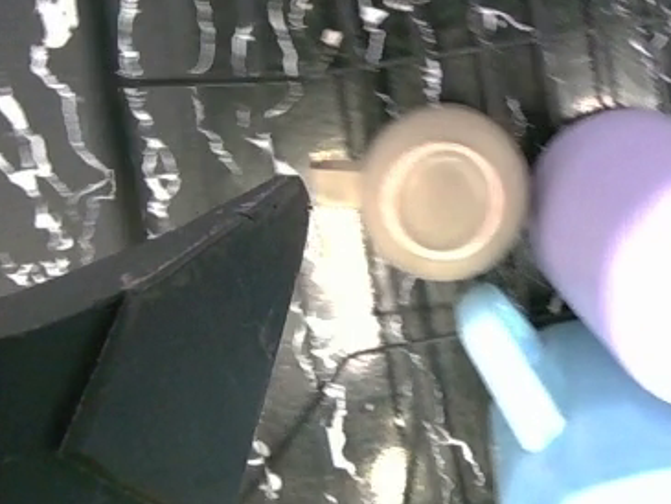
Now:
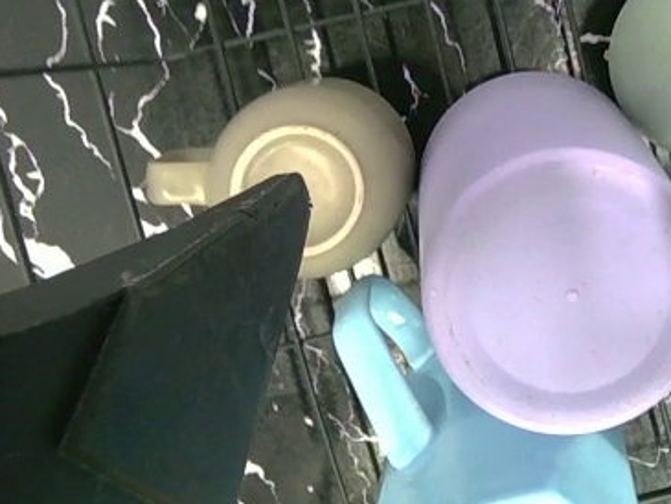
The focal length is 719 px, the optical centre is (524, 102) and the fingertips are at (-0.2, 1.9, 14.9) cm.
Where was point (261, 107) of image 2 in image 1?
[407, 124]
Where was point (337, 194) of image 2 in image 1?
[476, 205]
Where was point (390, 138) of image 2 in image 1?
[517, 160]
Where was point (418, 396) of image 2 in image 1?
[549, 390]
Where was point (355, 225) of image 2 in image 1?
[494, 234]
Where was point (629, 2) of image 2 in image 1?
out of view
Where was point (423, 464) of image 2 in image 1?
[561, 447]
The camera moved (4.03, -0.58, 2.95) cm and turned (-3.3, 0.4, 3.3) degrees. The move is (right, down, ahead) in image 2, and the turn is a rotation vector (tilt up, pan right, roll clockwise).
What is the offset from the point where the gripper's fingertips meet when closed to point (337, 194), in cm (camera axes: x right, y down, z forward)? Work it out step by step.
Same point in image 1: (476, 205)
Lens distortion: small
Without the rotation = (476, 205) rotated by (3.3, -0.4, -3.3) degrees = (476, 166)
Parallax in x = 476 - 337 = 139 px
Pixels from centre = 476 - 524 = -48 px
Depth = (focal length * move right - pixels from centre * move ahead) / parallax = (719 * 4.03 - (-48) * 2.95) / 139 = (2897.57 - (-141.6)) / 139 = 3039.17 / 139 = 21.9 cm
Right of the camera = (x - centre x) * depth / focal length = (337 - 524) * 21.9 / 719 = -5.7 cm
Down from the camera = (y - centre y) * depth / focal length = (194 - 102) * 21.9 / 719 = 2.8 cm
From the fingertips = (right, down, depth) - fingertips = (-5.7, 2.8, 21.9) - (-0.2, 1.9, 14.9) = (-5.5, 0.9, 7.0) cm
Between the fingers? no
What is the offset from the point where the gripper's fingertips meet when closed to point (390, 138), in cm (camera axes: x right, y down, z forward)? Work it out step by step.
Same point in image 1: (517, 160)
Lens distortion: small
Without the rotation = (517, 160) rotated by (3.3, -0.4, -3.3) degrees = (514, 119)
Parallax in x = 514 - 390 = 124 px
Pixels from centre = 514 - 524 = -10 px
Depth = (focal length * move right - pixels from centre * move ahead) / parallax = (719 * 4.03 - (-10) * 2.95) / 124 = (2897.57 - (-29.5)) / 124 = 2927.07 / 124 = 23.6 cm
Right of the camera = (x - centre x) * depth / focal length = (390 - 524) * 23.6 / 719 = -4.4 cm
Down from the camera = (y - centre y) * depth / focal length = (138 - 102) * 23.6 / 719 = 1.2 cm
From the fingertips = (right, down, depth) - fingertips = (-4.4, 1.2, 23.6) - (-0.2, 1.9, 14.9) = (-4.2, -0.7, 8.7) cm
Between the fingers? no
